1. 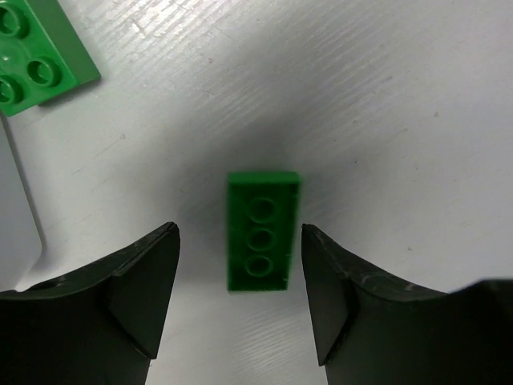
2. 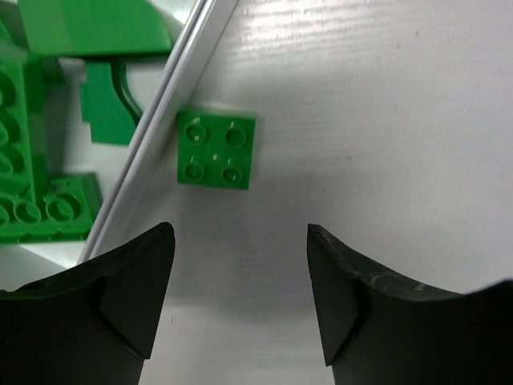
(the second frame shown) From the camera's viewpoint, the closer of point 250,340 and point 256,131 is point 256,131.
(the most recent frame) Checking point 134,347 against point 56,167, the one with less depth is point 134,347.
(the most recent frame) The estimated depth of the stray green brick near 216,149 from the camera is 133 millimeters.
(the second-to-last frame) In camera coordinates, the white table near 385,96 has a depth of 129 millimeters.
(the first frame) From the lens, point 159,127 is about 134 millimeters away.
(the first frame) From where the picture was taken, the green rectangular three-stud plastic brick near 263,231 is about 141 millimeters away.
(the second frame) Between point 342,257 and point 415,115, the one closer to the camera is point 342,257.
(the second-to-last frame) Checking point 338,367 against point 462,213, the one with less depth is point 338,367.
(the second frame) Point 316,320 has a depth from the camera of 187 millimeters.
